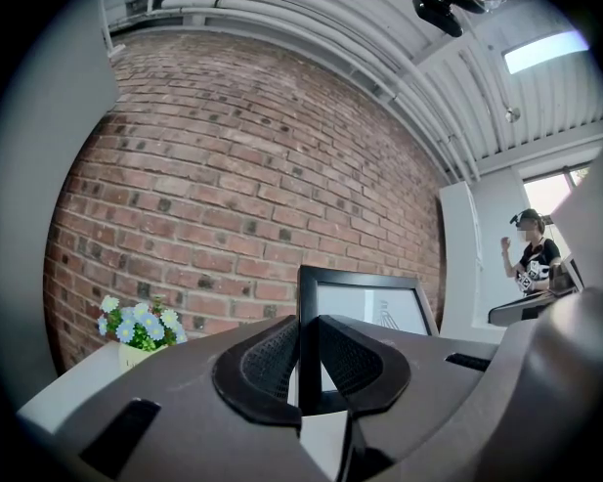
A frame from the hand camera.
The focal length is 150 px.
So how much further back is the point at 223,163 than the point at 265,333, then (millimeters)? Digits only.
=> 323
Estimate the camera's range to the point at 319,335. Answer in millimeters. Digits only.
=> 102
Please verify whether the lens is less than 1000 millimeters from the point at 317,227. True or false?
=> True.
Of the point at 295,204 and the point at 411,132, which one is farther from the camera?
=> point at 411,132
